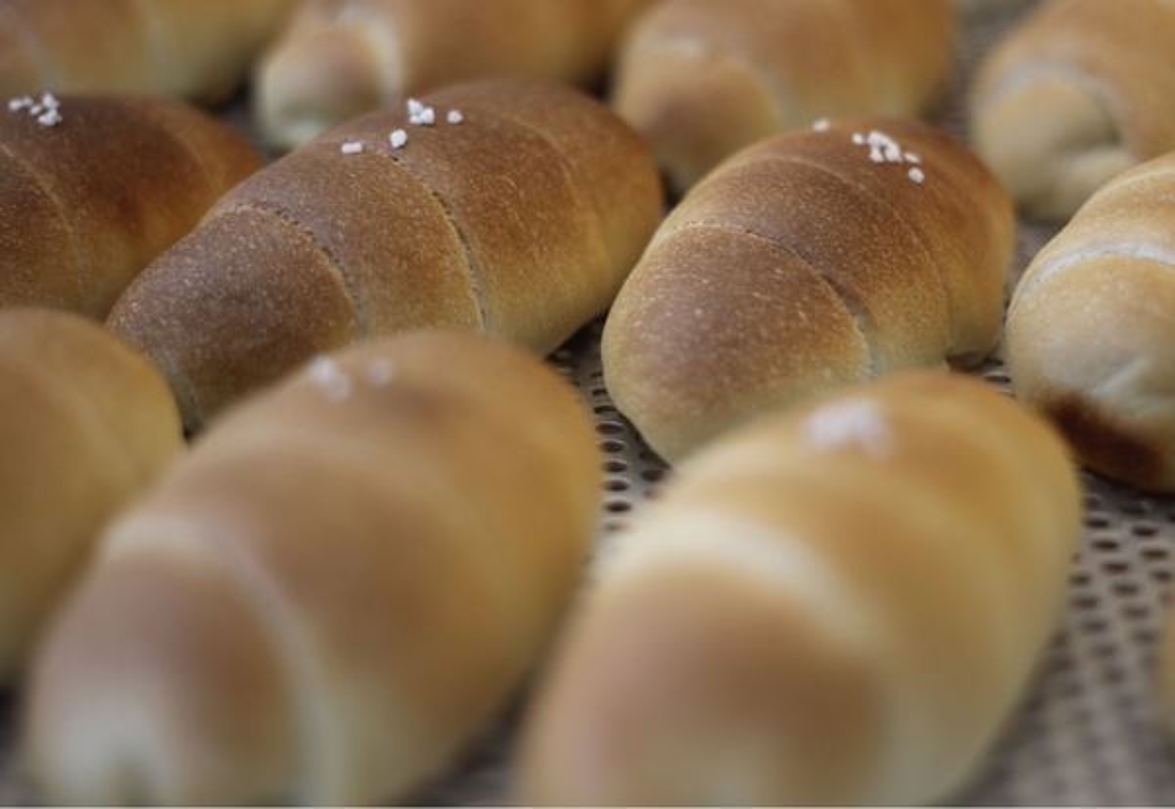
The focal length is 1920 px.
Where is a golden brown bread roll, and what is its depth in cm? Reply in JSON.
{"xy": [326, 586], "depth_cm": 30.1}
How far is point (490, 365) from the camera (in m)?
0.351
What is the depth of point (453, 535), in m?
0.316
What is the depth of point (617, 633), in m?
0.294
